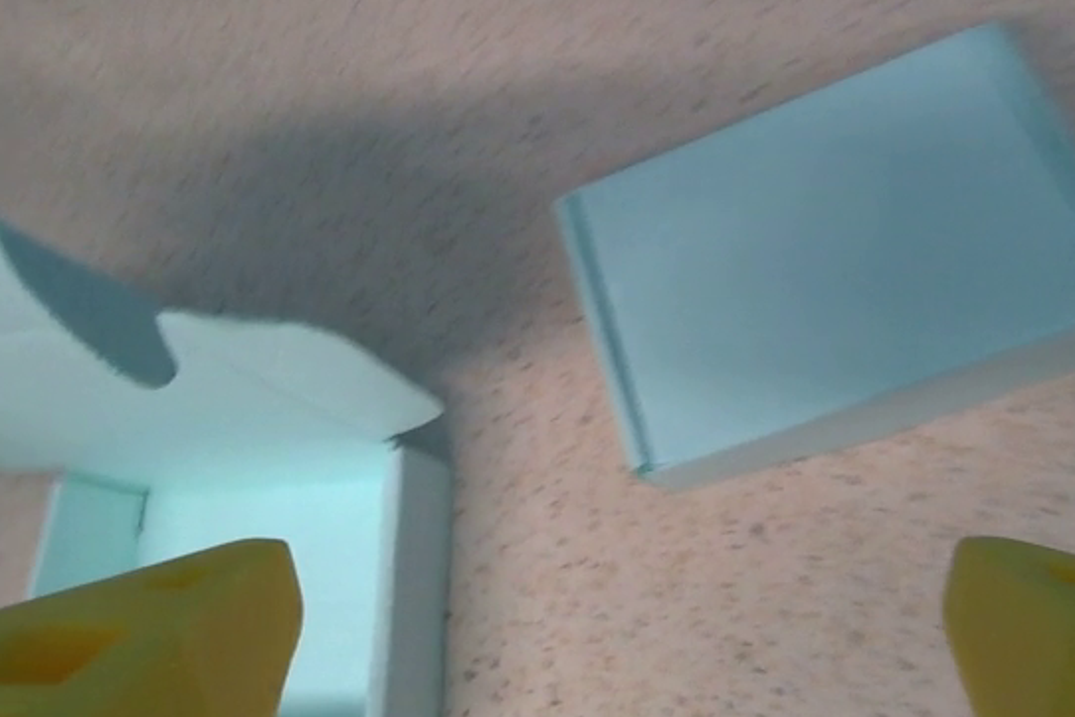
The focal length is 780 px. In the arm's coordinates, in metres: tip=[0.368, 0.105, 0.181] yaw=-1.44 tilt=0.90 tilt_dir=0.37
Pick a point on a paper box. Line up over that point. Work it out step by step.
Paper box: pixel (195, 430)
Going straight down, the gripper lands at: (777, 605)
Offset right in the picture ≈ -0.176 m
Offset up in the picture ≈ 0.052 m
Picture right, in the arm's axes = (cos(yaw), sin(yaw)) = (cos(-1.44), sin(-1.44)) = (0.130, -0.991)
Picture up, in the arm's axes = (-sin(yaw), cos(yaw)) = (0.991, 0.130)
Move = offset right · picture right + offset up · picture up = -0.176 · (0.130, -0.991) + 0.052 · (0.991, 0.130) = (0.029, 0.181) m
New position = tip + move = (0.368, 0.105) + (0.029, 0.181) = (0.397, 0.286) m
Distance to move = √(0.029² + 0.181²) = 0.183 m
Lined up before moving (within 0.02 m)? 0.183 ≥ 0.02, so no
